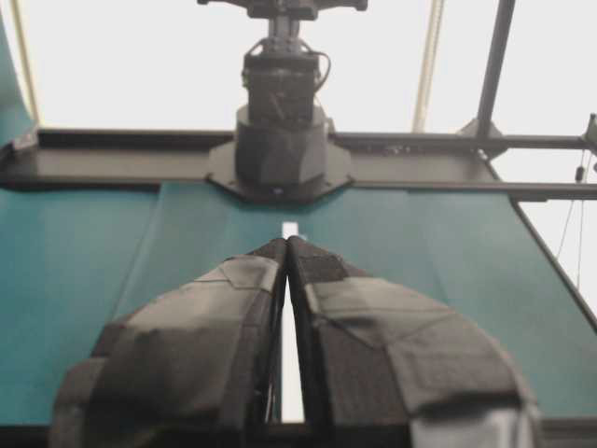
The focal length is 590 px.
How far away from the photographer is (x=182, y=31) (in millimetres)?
1092

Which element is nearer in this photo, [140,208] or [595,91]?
[140,208]

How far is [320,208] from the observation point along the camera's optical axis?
2.359 ft

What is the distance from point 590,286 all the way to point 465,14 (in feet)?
2.04

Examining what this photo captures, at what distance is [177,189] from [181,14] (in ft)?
1.53

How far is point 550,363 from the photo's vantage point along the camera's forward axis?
47.9 cm

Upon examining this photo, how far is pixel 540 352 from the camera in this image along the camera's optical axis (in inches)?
19.38

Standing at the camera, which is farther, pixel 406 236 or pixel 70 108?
pixel 70 108

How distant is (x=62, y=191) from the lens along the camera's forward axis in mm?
748

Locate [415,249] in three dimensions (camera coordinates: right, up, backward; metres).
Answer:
(0.138, -0.032, -0.640)

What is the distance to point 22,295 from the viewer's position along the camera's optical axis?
0.55m

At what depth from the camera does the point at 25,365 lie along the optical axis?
46.8 centimetres

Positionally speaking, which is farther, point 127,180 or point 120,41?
point 120,41

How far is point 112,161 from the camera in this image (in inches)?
33.73

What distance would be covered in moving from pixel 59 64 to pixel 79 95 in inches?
2.61

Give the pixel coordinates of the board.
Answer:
(291, 229)

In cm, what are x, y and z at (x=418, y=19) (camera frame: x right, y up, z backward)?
(24.4, 37.5, -110.4)

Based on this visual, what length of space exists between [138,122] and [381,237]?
0.69 meters
